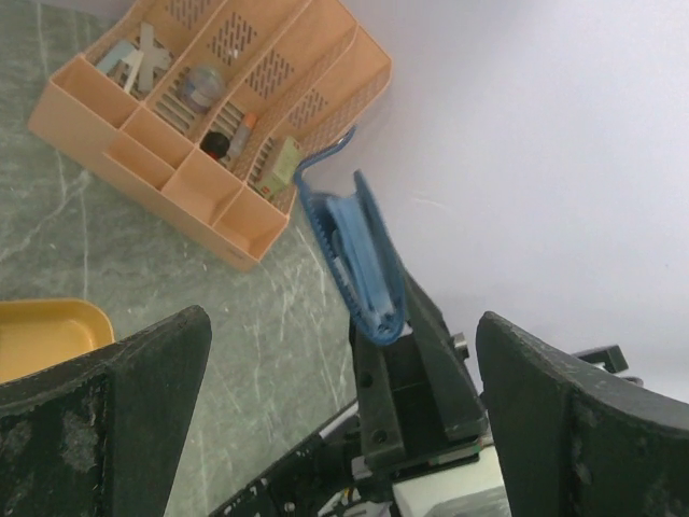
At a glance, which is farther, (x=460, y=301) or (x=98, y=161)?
(x=460, y=301)

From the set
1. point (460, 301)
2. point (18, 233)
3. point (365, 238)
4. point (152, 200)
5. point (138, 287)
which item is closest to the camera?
point (365, 238)

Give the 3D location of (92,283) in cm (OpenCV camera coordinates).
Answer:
(-29.0, 2.9, 54.2)

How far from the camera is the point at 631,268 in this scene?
64.1 cm

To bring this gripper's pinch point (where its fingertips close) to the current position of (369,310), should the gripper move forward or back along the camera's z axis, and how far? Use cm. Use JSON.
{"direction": "forward", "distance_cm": 4.7}

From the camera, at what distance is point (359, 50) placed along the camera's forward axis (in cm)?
75.4

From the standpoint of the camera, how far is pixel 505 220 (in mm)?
724

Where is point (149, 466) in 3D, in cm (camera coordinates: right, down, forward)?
(-4.5, 4.8, 10.7)

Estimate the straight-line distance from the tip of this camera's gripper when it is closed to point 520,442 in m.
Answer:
0.065

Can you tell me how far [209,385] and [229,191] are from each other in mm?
264

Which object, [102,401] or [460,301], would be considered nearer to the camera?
[102,401]

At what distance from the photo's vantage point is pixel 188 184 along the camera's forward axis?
650 mm

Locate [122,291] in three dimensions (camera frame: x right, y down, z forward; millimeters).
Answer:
(-265, 39, 562)

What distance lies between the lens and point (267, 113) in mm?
839

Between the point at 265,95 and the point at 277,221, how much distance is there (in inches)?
11.04

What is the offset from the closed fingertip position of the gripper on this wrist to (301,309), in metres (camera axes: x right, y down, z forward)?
(-0.068, 0.065, 0.612)

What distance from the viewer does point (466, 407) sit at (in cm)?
23.5

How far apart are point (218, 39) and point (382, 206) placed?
393 millimetres

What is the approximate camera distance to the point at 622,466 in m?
0.064

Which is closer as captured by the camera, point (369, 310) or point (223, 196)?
point (369, 310)

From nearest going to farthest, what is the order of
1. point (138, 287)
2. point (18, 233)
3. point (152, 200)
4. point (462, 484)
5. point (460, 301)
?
point (462, 484) < point (18, 233) < point (138, 287) < point (152, 200) < point (460, 301)

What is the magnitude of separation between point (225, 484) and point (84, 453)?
530mm

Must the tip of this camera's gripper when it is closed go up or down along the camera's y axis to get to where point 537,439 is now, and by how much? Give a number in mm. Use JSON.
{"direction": "down", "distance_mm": 20}

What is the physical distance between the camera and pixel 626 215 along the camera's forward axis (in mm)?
632

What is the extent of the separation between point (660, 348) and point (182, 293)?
2.204 feet

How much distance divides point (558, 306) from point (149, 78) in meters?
0.715

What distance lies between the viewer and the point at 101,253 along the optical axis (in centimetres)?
56.5
